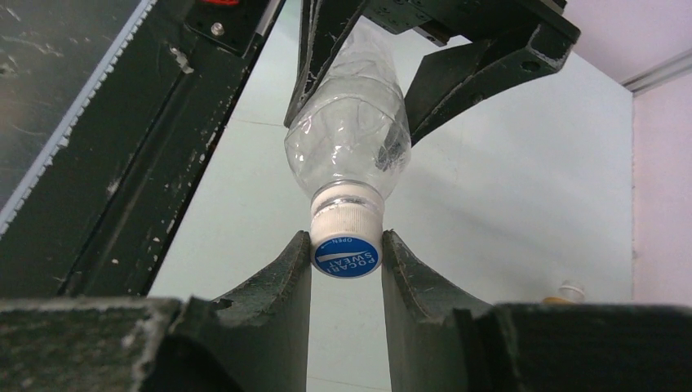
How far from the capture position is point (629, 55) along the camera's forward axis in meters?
0.712

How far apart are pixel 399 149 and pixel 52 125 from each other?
1.129ft

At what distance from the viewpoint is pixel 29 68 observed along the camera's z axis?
33.0cm

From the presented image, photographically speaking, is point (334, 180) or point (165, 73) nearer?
point (334, 180)

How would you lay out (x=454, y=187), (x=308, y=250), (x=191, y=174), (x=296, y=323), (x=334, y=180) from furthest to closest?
(x=454, y=187) > (x=191, y=174) > (x=334, y=180) > (x=308, y=250) > (x=296, y=323)

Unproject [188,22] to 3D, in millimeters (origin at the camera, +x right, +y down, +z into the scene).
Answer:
(-184, -199, 399)

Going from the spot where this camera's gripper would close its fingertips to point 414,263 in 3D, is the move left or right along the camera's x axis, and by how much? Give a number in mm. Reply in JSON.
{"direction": "right", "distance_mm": 20}

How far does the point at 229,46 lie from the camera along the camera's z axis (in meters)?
0.411

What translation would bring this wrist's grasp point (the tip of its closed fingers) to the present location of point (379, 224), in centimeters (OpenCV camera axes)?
(1.3, -0.7, -0.7)

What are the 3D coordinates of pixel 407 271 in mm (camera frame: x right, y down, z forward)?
(16, 21, 98)

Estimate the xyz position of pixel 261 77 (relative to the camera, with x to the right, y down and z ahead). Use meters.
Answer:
(-0.106, -0.143, 0.423)

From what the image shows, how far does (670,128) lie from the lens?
667 mm

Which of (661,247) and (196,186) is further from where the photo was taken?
(661,247)

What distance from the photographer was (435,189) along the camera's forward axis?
48.5 cm

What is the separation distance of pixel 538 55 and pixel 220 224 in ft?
1.058

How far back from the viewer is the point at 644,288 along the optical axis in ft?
1.977

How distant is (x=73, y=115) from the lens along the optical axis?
13.20 inches

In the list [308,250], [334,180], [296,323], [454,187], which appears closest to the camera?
[296,323]

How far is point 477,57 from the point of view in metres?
0.167

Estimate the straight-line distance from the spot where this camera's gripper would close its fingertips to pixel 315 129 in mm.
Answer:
56

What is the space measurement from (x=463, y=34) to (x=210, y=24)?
1.124 feet

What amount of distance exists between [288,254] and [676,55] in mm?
923

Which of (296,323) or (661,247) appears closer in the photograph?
(296,323)

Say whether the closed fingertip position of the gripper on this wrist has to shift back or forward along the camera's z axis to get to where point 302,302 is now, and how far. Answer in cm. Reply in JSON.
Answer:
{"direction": "back", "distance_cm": 3.5}

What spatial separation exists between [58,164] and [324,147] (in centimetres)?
30.3

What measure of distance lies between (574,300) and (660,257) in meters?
0.254

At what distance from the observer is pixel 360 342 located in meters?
0.397
